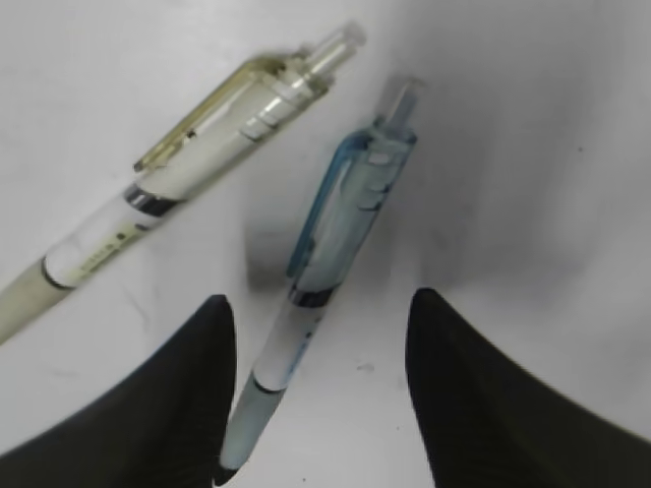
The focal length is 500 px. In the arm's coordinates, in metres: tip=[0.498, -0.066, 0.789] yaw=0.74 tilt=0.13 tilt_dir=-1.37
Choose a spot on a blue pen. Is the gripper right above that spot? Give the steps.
Blue pen: pixel (336, 245)
Where the gripper would land: (324, 307)
Gap right in the image ≈ 0.002 m
Gap up in the image ≈ 0.017 m
Image right, in the arm's axes = (cos(yaw), sin(yaw)) = (cos(0.74), sin(0.74)) = (0.738, 0.674)
Image up, in the arm's axes = (-sin(yaw), cos(yaw)) = (-0.674, 0.738)
Move = gap right × image right + gap up × image up = 0.002 × (0.738, 0.674) + 0.017 × (-0.674, 0.738) = (-0.010, 0.014) m
Goal = tip + move = (0.498, -0.066) + (-0.010, 0.014) = (0.488, -0.052) m
Length of the move = √((-0.010)² + 0.014²) = 0.017 m
Lined up (within 0.02 m)? 0.017 < 0.02, so yes
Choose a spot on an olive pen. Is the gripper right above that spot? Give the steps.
Olive pen: pixel (194, 153)
Where the gripper would land: (324, 307)
Gap right in the image ≈ -0.030 m
Gap up in the image ≈ 0.040 m
Image right, in the arm's axes = (cos(yaw), sin(yaw)) = (cos(0.74), sin(0.74)) = (0.738, 0.674)
Image up, in the arm's axes = (-sin(yaw), cos(yaw)) = (-0.674, 0.738)
Move = gap right × image right + gap up × image up = -0.030 × (0.738, 0.674) + 0.040 × (-0.674, 0.738) = (-0.049, 0.009) m
Goal = tip + move = (0.498, -0.066) + (-0.049, 0.009) = (0.449, -0.057) m
Length of the move = √((-0.049)² + 0.009²) = 0.050 m
Lined up (within 0.02 m)? 0.050 ≥ 0.02, so no
